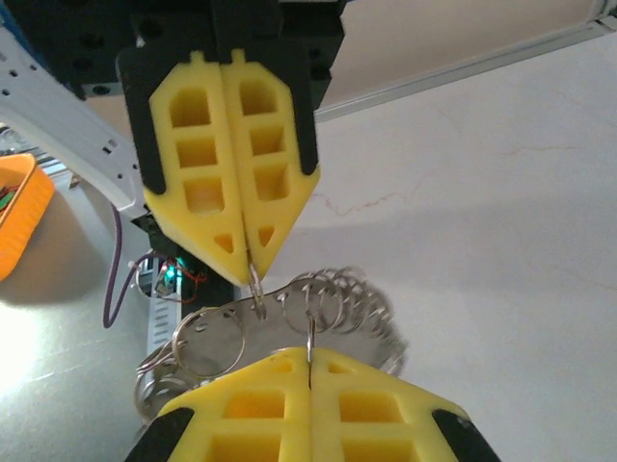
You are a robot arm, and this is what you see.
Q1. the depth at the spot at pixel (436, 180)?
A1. 52.3 cm.

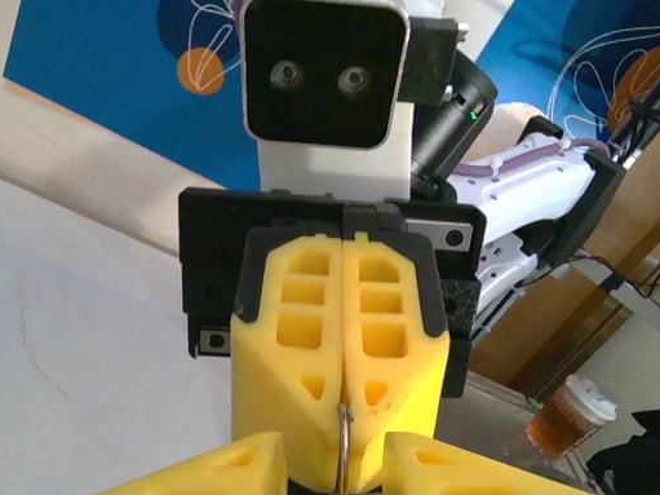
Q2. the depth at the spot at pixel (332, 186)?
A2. 17.6 cm.

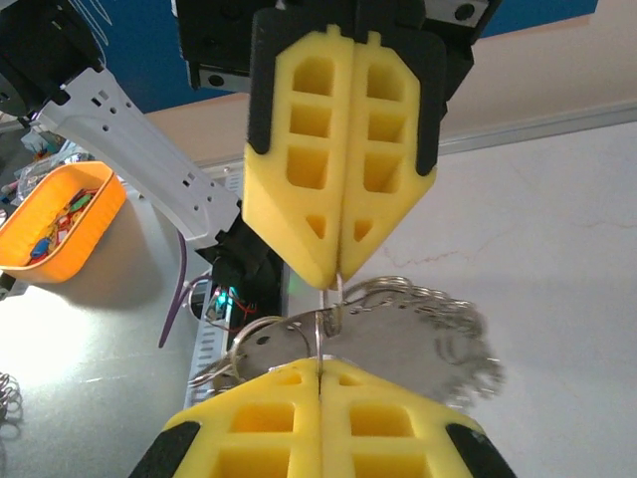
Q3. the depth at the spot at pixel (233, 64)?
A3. 14.0 cm.

